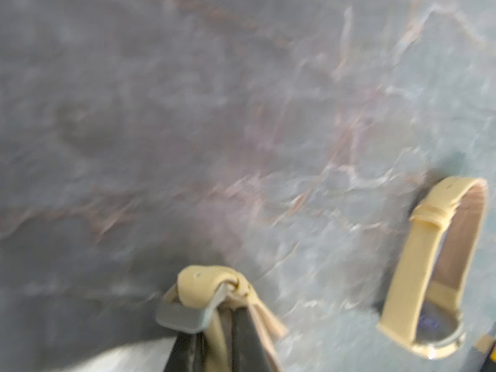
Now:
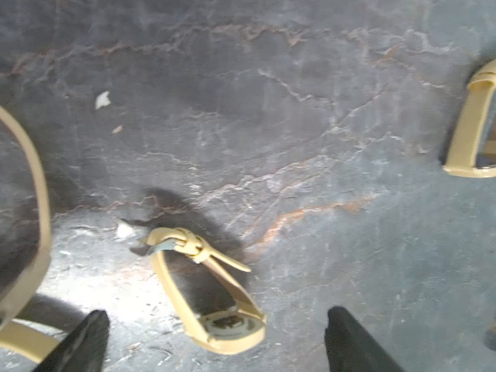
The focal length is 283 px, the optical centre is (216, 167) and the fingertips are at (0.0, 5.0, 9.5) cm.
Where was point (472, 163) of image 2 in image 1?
[412, 336]
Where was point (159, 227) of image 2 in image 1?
out of view
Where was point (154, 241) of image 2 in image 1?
out of view
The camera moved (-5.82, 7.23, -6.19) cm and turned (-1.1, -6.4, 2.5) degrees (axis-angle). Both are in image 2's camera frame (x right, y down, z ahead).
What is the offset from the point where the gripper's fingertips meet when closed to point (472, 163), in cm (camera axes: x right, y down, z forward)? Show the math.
Same point in image 1: (412, 336)
Lens distortion: small
With the camera's turn undone = (412, 336) rotated by (1.1, 6.4, -2.5) degrees = (468, 334)
Parallax in y = 334 − 163 = 171 px
Pixels from centre = 334 − 167 = 167 px
Depth = (focal length × move down − pixels from centre × move ahead) / parallax = (283 × 7.23 − 167 × (-6.19)) / 171 = (2046.09 − (-1033.73)) / 171 = 3079.82 / 171 = 18.0 cm
Right of the camera = (x − centre x) × depth / focal length = (472 − 216) × 18.0 / 283 = 16.3 cm
Down from the camera = (y − centre y) × depth / focal length = (163 − 167) × 18.0 / 283 = -0.3 cm
From the fingertips = (right, down, depth) − fingertips = (16.3, -0.3, 18.0) − (0.0, 5.0, 9.5) = (16.3, -5.3, 8.5) cm
Would closing now pinch that exact spot? no
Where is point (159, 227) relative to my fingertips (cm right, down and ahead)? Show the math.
Same point in image 1: out of view, so can't triangulate
Depth ≈ 13.3 cm
Right of the camera = (x − centre x) × depth / focal length = (159 − 216) × 13.3 / 283 = -2.7 cm
Down from the camera = (y − centre y) × depth / focal length = (227 − 167) × 13.3 / 283 = 2.8 cm
From the fingertips = (right, down, depth) − fingertips = (-2.7, 2.8, 13.3) − (0.0, 5.0, 9.5) = (-2.7, -2.2, 3.8) cm
Would closing now pinch that exact spot? no
